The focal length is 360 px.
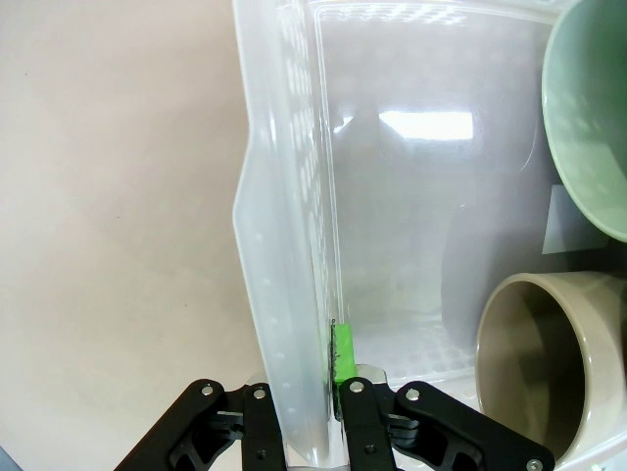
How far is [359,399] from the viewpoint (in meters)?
0.093

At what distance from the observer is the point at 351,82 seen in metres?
0.141

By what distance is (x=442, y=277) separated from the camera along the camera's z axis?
0.568 ft

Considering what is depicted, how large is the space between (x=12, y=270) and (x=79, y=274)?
59 millimetres

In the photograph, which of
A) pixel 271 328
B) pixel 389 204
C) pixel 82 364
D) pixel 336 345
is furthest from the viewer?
pixel 82 364

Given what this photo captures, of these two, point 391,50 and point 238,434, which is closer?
point 238,434

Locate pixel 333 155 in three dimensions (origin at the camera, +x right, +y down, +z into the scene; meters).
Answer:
(0.012, -0.039, 0.154)

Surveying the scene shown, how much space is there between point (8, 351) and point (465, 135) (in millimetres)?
340

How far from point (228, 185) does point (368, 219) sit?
0.066 m

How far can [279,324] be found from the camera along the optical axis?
0.086 meters

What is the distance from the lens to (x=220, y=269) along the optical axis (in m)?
0.171

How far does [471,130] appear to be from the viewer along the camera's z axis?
0.485 ft

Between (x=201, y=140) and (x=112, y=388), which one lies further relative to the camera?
(x=112, y=388)

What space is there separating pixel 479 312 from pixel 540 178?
3.20 inches

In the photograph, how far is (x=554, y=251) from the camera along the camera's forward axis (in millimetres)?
170

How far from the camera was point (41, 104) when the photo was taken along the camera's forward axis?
0.450ft

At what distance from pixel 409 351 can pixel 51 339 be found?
0.758 ft

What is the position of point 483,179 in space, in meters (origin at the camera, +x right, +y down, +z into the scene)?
(0.086, -0.031, 0.156)

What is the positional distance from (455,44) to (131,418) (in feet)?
1.000

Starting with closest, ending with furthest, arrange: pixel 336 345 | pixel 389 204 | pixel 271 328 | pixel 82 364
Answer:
pixel 271 328, pixel 336 345, pixel 389 204, pixel 82 364

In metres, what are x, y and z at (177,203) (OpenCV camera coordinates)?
(-0.060, -0.018, 0.158)

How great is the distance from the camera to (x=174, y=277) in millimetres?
172

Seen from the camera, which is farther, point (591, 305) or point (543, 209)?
point (543, 209)
